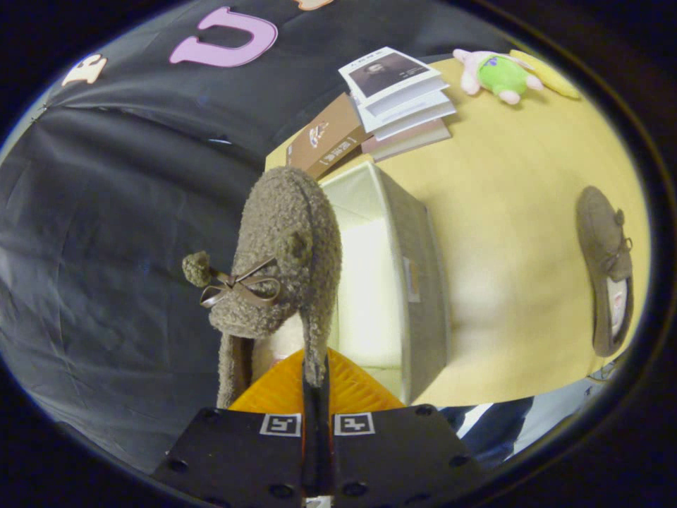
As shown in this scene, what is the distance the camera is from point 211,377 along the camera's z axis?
1.743ft

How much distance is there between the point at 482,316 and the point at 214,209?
0.790 m

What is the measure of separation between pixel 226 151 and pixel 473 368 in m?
1.028

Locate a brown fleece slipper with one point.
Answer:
(278, 261)

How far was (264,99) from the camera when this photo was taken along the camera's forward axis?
593mm

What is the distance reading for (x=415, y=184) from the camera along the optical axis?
366 mm

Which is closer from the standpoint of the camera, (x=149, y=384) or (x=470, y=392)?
(x=470, y=392)

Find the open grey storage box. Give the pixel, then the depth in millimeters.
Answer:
(419, 282), 208 millimeters

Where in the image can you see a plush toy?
(501, 74)

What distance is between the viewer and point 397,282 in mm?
176

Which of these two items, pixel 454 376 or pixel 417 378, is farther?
pixel 454 376

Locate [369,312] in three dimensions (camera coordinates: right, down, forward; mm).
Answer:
(49, 103, 348)

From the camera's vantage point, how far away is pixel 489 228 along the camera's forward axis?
0.906 feet

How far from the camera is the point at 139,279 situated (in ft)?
1.475

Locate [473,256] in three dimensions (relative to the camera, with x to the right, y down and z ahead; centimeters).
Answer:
(19.0, 0.2, 28.5)

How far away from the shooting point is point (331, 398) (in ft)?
0.269

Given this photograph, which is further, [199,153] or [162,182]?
[199,153]

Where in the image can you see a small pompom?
(197, 269)

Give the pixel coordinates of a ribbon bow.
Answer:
[239, 288]

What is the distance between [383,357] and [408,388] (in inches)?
6.91

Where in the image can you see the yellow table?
[517,269]

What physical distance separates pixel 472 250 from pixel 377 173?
0.188 m

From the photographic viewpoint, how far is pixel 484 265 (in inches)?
10.72
